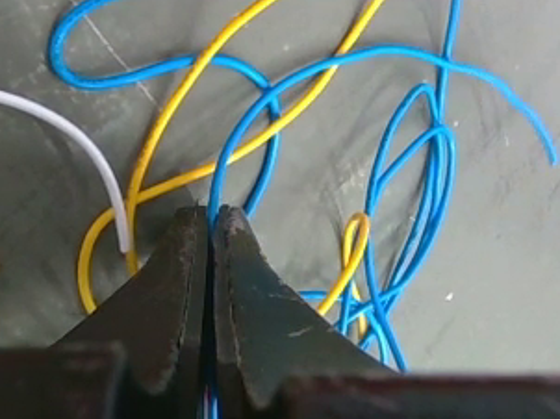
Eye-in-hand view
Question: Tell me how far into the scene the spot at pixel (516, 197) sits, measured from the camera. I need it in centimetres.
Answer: 25.7 centimetres

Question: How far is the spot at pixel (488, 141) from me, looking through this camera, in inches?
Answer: 9.1 inches

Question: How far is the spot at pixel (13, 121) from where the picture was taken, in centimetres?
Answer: 11.5 centimetres

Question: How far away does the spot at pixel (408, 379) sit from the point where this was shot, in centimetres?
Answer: 3.5 centimetres

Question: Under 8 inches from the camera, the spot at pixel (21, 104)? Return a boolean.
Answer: true

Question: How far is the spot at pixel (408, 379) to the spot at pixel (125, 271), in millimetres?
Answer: 115 millimetres

